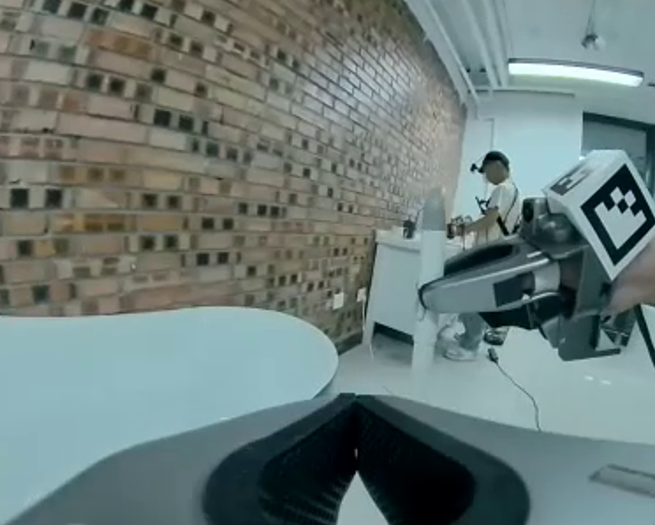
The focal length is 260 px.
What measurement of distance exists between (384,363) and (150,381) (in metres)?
1.343

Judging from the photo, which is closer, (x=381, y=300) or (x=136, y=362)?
(x=136, y=362)

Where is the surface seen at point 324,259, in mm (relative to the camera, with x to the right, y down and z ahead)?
(-14, -14, 1340)

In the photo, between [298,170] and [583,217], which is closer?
[583,217]

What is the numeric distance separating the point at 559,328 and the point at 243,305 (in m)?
1.001

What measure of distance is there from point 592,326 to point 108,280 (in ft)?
3.114

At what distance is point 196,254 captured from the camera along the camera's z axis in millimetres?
824

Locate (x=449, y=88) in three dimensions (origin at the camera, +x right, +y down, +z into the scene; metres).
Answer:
(1.171, -1.720, 2.182)

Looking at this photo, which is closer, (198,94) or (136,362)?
(136,362)

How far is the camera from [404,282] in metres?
1.600

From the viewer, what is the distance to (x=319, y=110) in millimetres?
1071

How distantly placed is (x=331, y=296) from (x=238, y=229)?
0.699 m

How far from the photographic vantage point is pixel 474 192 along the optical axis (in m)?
2.828

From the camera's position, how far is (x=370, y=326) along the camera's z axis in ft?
5.817

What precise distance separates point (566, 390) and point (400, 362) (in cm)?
128.0

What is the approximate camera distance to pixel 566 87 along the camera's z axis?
1882mm

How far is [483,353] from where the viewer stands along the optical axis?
184.3 centimetres

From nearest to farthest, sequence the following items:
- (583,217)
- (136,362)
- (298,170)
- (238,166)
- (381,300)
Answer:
(583,217)
(136,362)
(238,166)
(298,170)
(381,300)

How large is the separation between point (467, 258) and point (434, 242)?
5.5 centimetres

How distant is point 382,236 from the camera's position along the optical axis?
5.379 ft

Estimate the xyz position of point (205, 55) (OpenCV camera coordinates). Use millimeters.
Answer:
(-383, -627, 661)

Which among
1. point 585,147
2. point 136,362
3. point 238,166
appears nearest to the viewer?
point 136,362

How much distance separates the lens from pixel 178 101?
0.656 m
